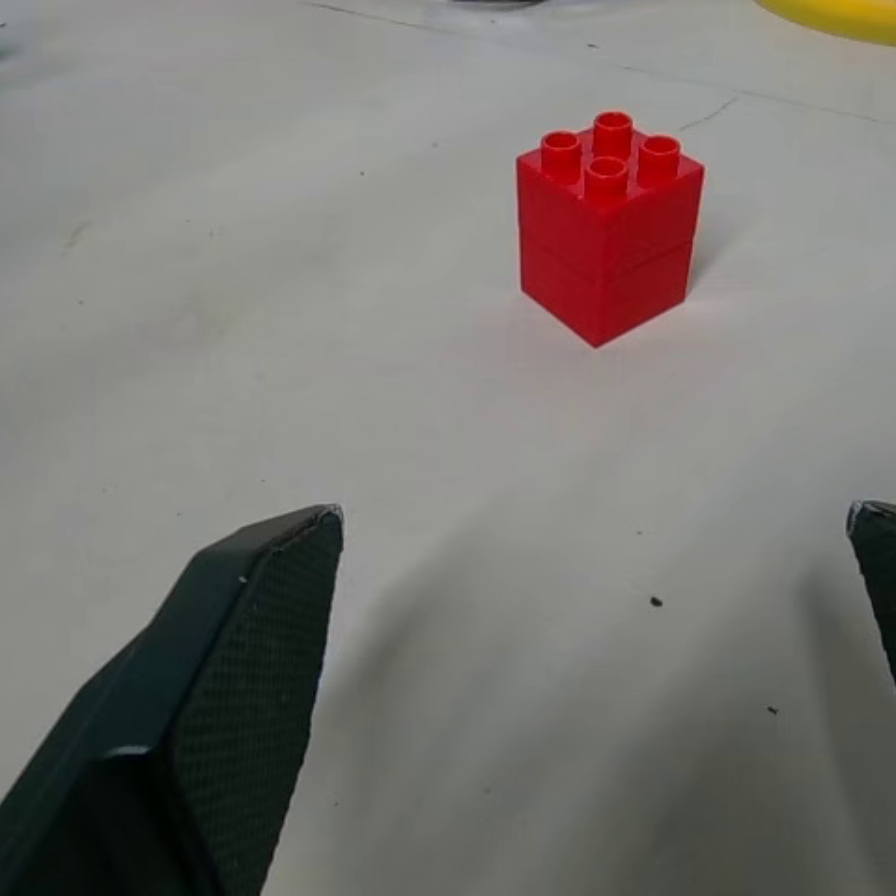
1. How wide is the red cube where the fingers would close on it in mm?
41
